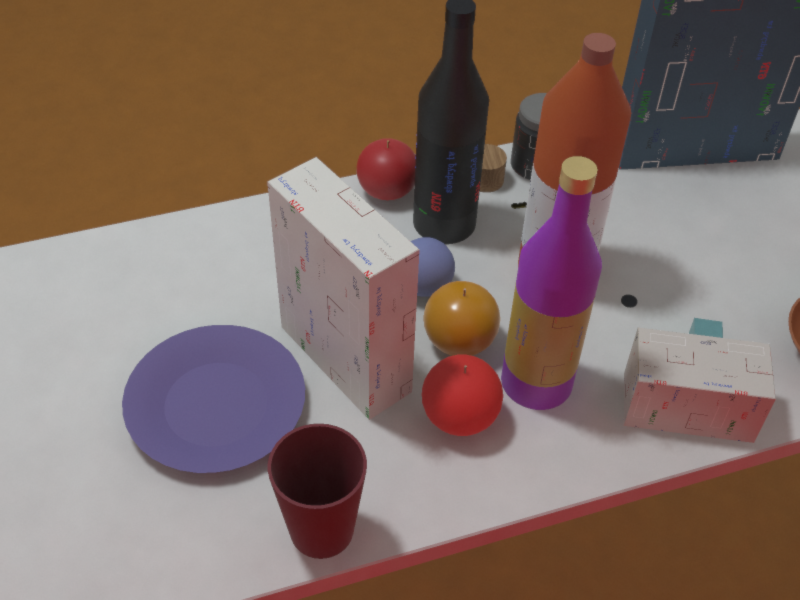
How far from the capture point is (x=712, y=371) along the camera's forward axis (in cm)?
104.3

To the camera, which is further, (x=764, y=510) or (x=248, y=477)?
(x=764, y=510)

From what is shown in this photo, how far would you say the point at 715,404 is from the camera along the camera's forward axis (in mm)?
1043

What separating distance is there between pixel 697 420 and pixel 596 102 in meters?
0.332

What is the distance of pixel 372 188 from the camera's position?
1.265 metres

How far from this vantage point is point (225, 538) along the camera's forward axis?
999 millimetres

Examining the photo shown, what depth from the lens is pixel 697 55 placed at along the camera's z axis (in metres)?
1.222

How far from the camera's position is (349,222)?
0.968 m

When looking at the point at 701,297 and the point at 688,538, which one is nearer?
the point at 701,297

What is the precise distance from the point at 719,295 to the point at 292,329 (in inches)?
19.10

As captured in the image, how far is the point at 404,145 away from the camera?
1272mm

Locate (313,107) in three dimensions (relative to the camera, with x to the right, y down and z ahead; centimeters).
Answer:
(-22.0, -48.9, 270.4)

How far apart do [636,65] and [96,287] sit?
675mm

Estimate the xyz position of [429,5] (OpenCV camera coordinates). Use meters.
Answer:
(0.083, -0.832, 3.009)

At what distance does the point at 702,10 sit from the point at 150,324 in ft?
2.292

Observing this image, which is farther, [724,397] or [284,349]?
[284,349]

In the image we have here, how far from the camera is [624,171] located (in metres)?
1.345
